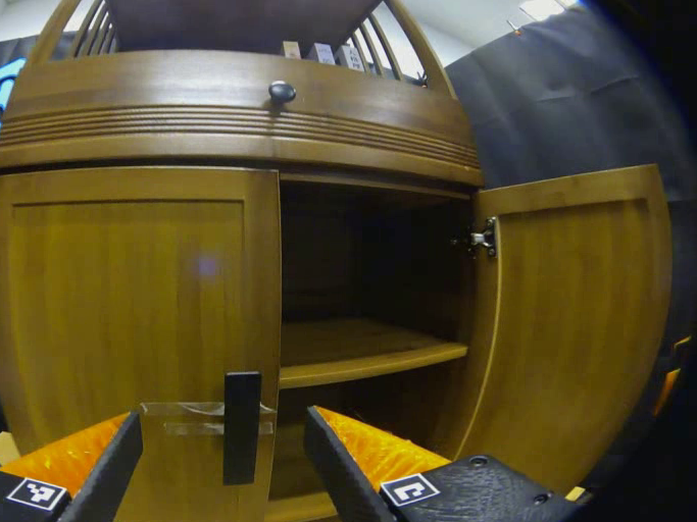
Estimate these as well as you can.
Give the depth of the spot at pixel column 384, row 181 relative to the camera. I need it in centimetres. -> The depth is 32.3 cm.
How far do you reckon the dark vertical handle at column 242, row 427 is from the spot at pixel column 182, row 189, in centimetres? -> ~23.3 cm
How far does the dark vertical handle at column 242, row 427 lie from the point of view of this shot, in centimetres? -> That's 23.3 cm.
What's the depth to the spot at pixel column 317, row 286, in centimetres? -> Estimated at 63.6 cm.
Which one is closer up, the shelf at column 364, row 349 or the spot at pixel column 135, row 492? -> Going with the spot at pixel column 135, row 492.
